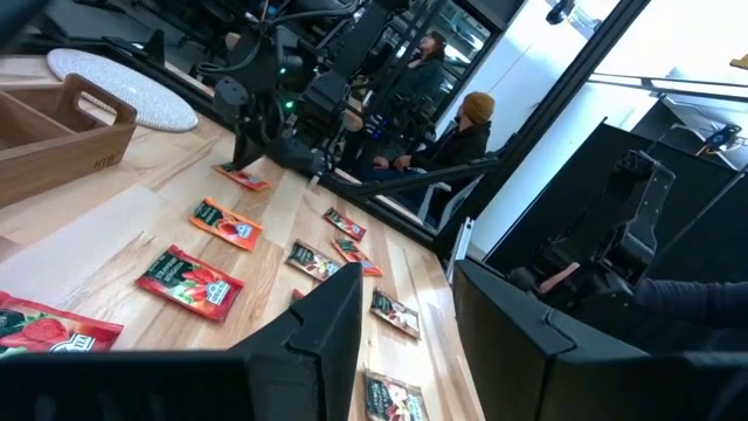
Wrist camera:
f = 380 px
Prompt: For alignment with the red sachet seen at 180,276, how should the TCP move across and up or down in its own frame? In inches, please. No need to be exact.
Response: Left 7 in, then down 4 in.

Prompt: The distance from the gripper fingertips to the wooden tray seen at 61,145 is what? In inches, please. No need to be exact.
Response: Roughly 13 in.

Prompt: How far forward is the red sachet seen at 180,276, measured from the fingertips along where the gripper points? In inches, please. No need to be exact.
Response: Roughly 8 in.

